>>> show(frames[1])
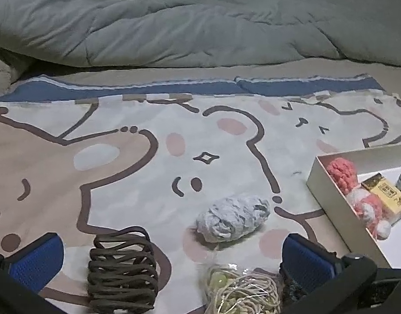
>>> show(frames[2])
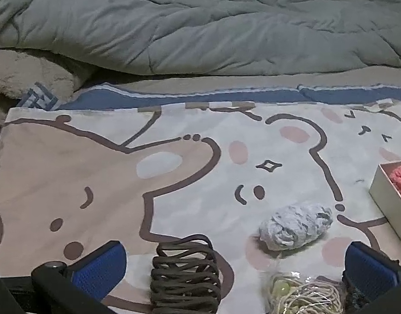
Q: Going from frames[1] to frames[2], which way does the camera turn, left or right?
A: Left.
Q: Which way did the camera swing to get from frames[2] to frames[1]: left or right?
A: Right.
